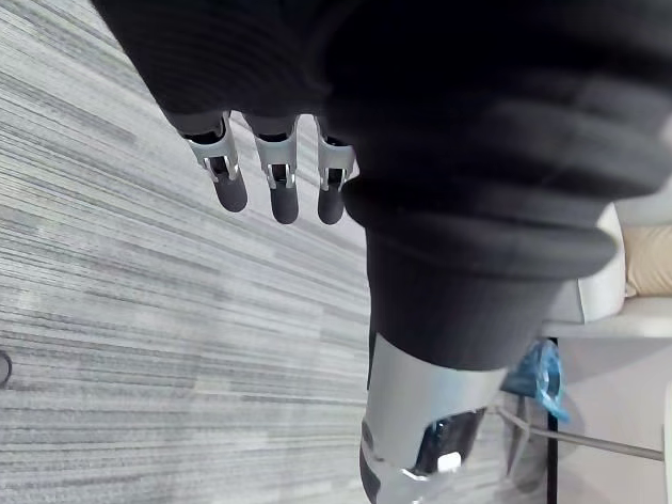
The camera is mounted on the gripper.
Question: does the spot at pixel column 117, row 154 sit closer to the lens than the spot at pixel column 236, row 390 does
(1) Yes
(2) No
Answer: 1

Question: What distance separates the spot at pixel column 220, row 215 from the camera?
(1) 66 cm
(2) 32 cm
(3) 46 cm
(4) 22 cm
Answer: 1

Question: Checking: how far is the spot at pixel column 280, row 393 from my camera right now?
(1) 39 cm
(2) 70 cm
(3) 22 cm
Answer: 2

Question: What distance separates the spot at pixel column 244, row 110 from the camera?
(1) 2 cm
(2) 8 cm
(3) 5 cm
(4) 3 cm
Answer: 2

